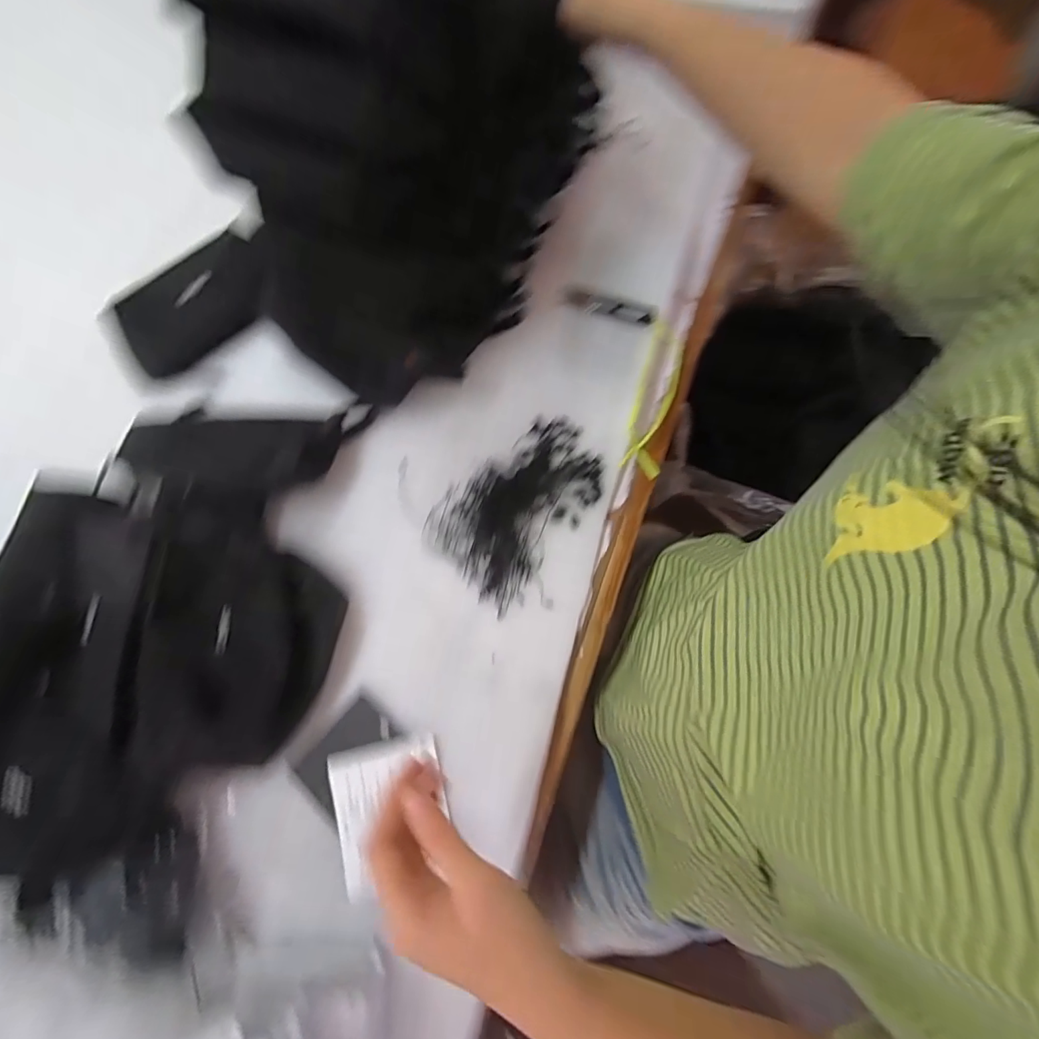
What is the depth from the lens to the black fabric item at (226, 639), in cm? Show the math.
Opposite edges: (238, 530), (238, 767)
Physical size parallel to the image plane ≈ 19.6 cm
Size in pixels = 767 - 530 = 237 px
Focal length ≈ 490 px
Distance = focal length * physical size / size in pixels = 490 * 19.6 / 237 = 40.5 cm
